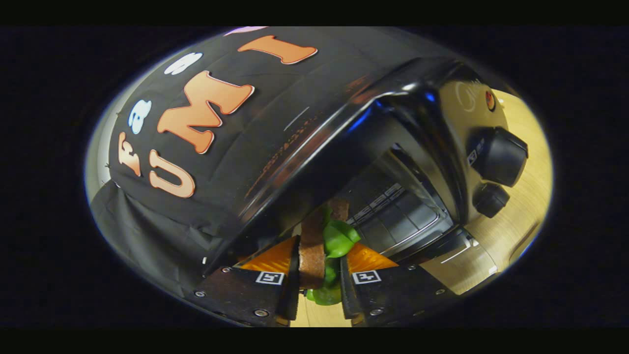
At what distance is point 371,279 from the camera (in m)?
0.07

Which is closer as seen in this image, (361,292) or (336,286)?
(361,292)

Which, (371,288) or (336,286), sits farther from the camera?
(336,286)

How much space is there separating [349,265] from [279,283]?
0.05 metres

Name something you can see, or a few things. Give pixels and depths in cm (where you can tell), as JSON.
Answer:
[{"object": "wooden desk", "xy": [530, 196]}, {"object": "food", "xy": [319, 250], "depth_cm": 10.1}, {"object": "wire rack", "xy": [393, 216]}, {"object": "toaster oven", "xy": [393, 128]}]

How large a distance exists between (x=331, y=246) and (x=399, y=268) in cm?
5.1

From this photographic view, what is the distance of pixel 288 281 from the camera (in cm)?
7.4

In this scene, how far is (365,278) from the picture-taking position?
66mm

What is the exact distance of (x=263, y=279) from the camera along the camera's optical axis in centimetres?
6.6

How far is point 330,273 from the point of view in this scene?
9.6 cm

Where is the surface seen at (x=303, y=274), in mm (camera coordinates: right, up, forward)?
(-10, -69, 91)

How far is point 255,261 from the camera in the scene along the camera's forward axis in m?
0.09

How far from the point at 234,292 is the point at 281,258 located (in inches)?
1.97

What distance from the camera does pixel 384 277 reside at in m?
0.07

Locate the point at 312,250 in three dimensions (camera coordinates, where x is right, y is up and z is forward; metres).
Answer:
(-0.004, -0.053, 0.101)

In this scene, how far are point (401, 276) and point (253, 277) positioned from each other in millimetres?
78

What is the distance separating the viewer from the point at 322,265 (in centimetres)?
9.4

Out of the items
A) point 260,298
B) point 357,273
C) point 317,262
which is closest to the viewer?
point 260,298
